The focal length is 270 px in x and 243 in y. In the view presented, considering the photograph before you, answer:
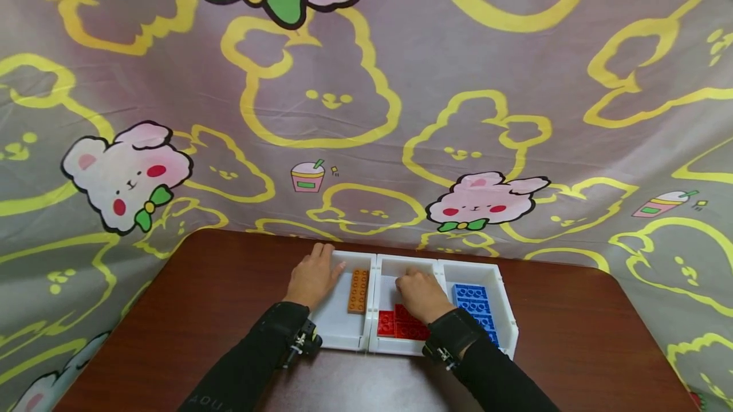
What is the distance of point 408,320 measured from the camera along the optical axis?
1.636 feet

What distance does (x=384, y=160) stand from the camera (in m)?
0.424

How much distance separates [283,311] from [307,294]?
53mm

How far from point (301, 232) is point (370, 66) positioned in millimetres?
435

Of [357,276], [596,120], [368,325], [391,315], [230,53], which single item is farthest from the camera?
[357,276]

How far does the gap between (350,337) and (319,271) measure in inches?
5.32

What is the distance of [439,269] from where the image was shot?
1.737 ft

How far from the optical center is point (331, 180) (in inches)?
18.47

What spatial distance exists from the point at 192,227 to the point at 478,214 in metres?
0.633

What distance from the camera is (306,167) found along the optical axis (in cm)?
44.2

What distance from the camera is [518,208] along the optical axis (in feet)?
1.703

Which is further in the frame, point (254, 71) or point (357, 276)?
point (357, 276)

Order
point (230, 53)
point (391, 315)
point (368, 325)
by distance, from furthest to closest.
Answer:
point (391, 315) > point (368, 325) > point (230, 53)

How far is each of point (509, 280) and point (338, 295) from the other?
1.255 ft

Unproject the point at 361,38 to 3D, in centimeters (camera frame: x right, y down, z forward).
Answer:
(-1.0, -19.3, 28.5)

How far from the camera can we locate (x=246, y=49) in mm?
294

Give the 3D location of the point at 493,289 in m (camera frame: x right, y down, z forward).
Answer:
(0.232, 0.174, 0.521)

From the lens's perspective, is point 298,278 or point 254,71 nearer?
point 254,71

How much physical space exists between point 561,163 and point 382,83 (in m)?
0.306

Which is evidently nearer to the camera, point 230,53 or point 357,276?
point 230,53

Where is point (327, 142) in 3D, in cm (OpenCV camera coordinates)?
(-6.4, -10.4, 40.2)

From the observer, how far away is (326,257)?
1.666 feet

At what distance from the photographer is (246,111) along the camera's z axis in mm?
352
